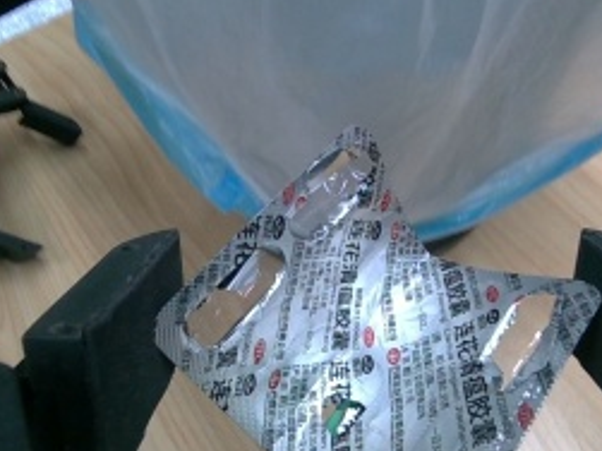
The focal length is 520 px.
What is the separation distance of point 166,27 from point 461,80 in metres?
0.084

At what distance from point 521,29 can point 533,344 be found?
102 millimetres

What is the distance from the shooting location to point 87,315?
0.070 m

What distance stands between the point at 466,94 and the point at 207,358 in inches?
4.16

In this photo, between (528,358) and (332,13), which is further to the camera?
(332,13)

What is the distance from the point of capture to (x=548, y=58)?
16.3 cm

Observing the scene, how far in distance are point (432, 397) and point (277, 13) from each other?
8.4 cm

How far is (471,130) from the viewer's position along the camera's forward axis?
0.176m

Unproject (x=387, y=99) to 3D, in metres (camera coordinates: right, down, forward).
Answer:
(0.022, -0.031, 0.130)

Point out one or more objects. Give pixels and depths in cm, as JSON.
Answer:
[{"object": "lined bin", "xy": [387, 61], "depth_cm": 11.8}]

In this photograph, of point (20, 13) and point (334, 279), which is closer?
point (334, 279)

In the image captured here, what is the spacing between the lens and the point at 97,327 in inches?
2.68

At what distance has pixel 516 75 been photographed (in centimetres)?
16.4

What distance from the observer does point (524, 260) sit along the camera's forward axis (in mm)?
320

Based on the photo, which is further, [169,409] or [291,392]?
[169,409]

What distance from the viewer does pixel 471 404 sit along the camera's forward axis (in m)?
0.077

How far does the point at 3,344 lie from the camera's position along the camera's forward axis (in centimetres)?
33.1

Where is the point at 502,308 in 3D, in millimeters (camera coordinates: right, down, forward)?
(34, 14, 85)
